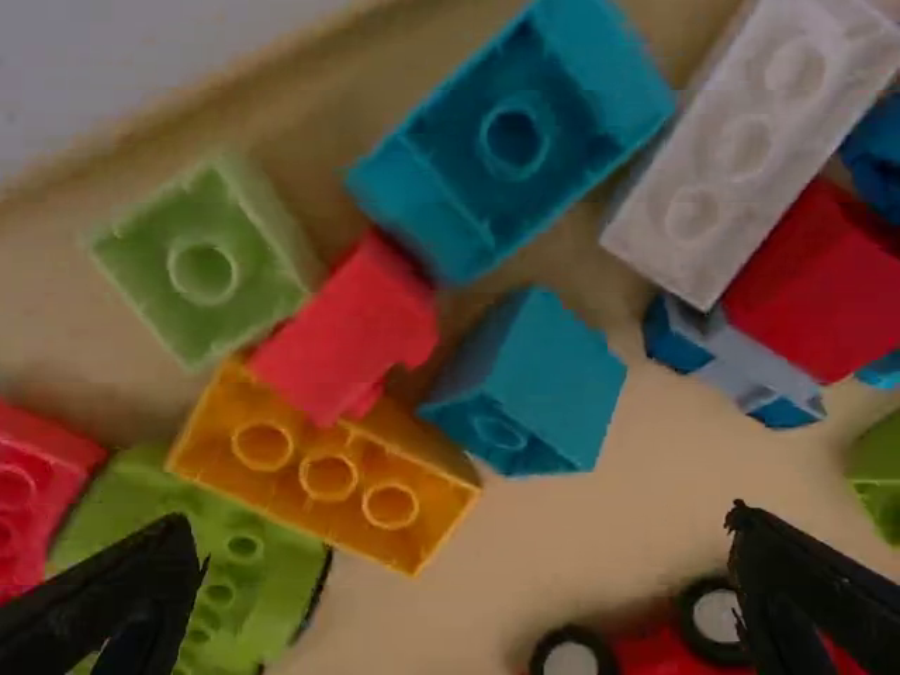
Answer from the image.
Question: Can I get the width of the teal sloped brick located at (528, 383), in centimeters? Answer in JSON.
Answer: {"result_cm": 4.0}

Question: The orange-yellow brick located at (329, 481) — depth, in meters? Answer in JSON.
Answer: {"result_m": 0.127}

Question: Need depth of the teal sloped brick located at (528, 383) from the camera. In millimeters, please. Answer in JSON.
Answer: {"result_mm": 114}

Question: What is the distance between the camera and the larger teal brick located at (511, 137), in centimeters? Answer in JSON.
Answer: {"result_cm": 10.4}

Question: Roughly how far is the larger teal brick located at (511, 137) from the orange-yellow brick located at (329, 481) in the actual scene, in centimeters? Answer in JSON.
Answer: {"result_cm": 8.5}

